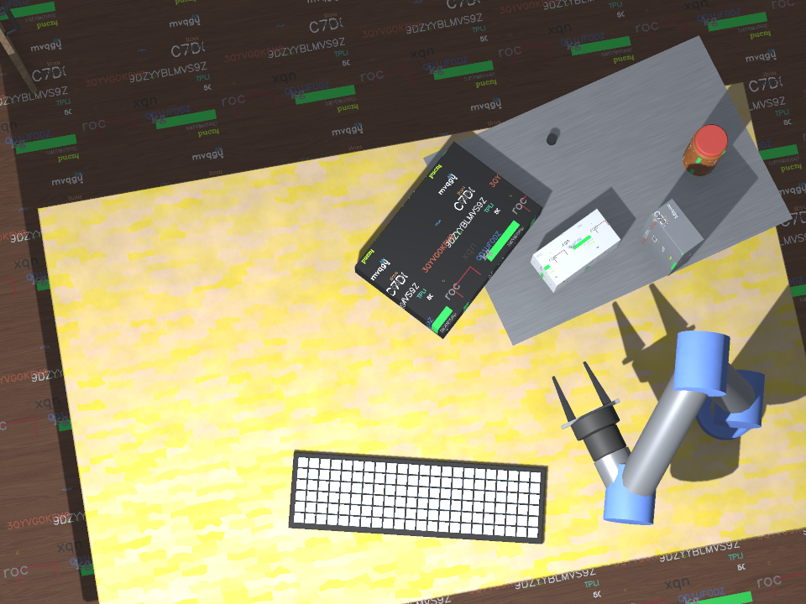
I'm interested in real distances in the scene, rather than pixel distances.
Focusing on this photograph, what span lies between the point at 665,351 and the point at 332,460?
0.611 metres

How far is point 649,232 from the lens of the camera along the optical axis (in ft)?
10.770

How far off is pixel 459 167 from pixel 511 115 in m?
1.018

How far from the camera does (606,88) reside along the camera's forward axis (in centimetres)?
342.4

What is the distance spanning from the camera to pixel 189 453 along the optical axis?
3295mm

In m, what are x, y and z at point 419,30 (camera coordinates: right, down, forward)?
(0.037, -0.620, 4.365)

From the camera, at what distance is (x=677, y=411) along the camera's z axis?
2.898 meters

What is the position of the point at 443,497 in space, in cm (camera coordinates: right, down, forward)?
(7.0, 33.5, 326.7)

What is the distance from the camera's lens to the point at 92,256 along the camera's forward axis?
335.9 centimetres

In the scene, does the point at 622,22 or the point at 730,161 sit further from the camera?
the point at 622,22

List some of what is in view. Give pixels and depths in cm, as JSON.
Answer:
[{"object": "jar", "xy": [705, 149], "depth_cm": 326.1}]

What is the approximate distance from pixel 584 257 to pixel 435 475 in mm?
454

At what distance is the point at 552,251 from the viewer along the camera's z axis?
3298 mm

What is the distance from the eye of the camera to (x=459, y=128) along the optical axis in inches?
170.15

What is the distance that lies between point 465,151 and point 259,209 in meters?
0.377

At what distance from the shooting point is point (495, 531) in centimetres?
325.7
